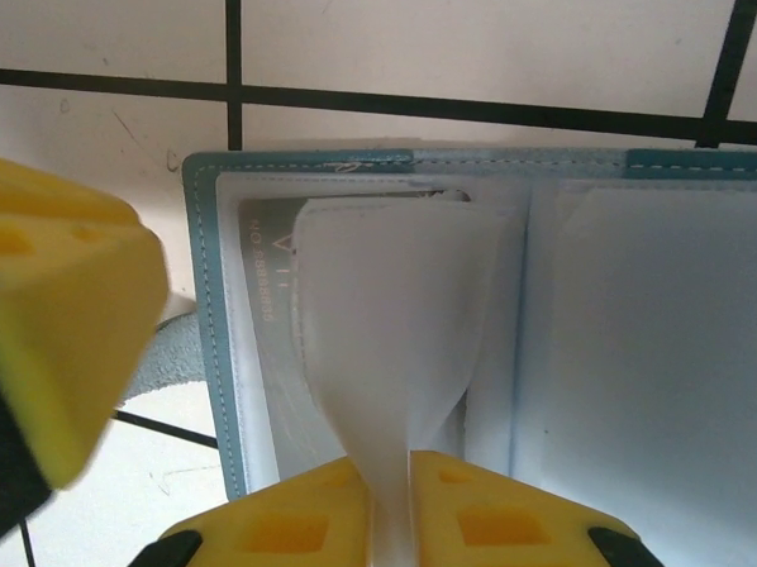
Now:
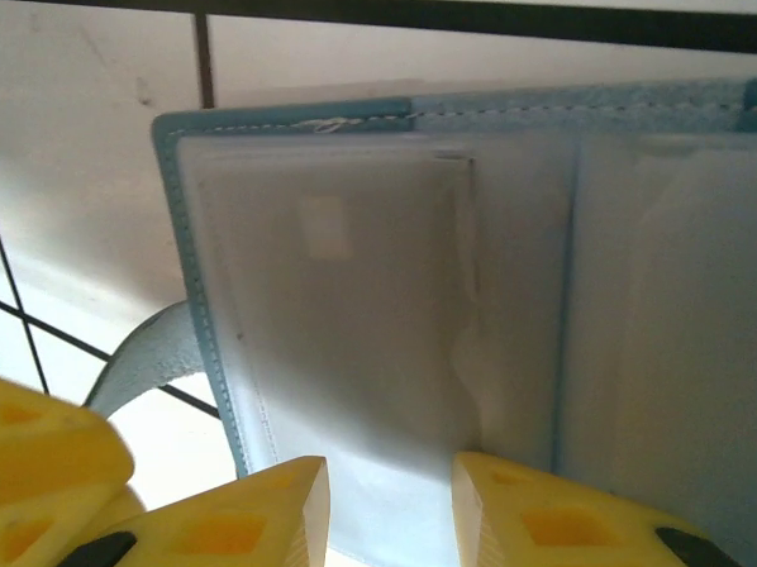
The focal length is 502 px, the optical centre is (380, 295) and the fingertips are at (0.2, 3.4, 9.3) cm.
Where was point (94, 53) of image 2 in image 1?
[126, 133]
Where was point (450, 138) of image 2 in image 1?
[440, 179]
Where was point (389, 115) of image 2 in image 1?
[395, 162]
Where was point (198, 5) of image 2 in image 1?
[231, 96]
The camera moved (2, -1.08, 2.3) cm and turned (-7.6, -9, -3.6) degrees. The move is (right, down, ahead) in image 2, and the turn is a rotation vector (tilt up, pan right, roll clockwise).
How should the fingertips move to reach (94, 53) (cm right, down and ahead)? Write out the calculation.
Same point in image 1: (126, 133)
Lens distortion: small
With the camera's turn undone = (126, 133) rotated by (7.6, 9, 3.6) degrees = (220, 55)
Shift in x = 220 - 94 = 126 px
Pixels from centre = 220 - 380 = -160 px
Depth = (focal length * move right - pixels from centre * move ahead) / shift = (502 * 2 - (-160) * 2.3) / 126 = (1004 - (-368)) / 126 = 1372 / 126 = 10.9 cm
Right of the camera = (x - centre x) * depth / focal length = (94 - 380) * 10.9 / 502 = -6.2 cm
Down from the camera = (y - centre y) * depth / focal length = (53 - 295) * 10.9 / 502 = -5.3 cm
From the fingertips = (right, down, depth) - fingertips = (-6.2, -5.3, 10.9) - (0.2, 3.4, 9.3) = (-6.4, -8.7, 1.6) cm
If I closed now, would that point be between the fingertips? no
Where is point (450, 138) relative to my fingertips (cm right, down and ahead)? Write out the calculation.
Same point in image 1: (440, 179)
Lens distortion: small
With the camera's turn undone = (440, 179) rotated by (7.6, 9, 3.6) degrees = (537, 108)
Shift in x = 537 - 450 = 87 px
Pixels from centre = 537 - 380 = 157 px
Depth = (focal length * move right - pixels from centre * move ahead) / shift = (502 * 2 - 157 * 2.3) / 87 = (1004 - 361.1) / 87 = 642.9 / 87 = 7.4 cm
Right of the camera = (x - centre x) * depth / focal length = (450 - 380) * 7.4 / 502 = 1.0 cm
Down from the camera = (y - centre y) * depth / focal length = (138 - 295) * 7.4 / 502 = -2.3 cm
From the fingertips = (right, down, depth) - fingertips = (1.0, -2.3, 7.4) - (0.2, 3.4, 9.3) = (0.8, -5.7, -1.9) cm
If I closed now, would that point be between the fingertips? no
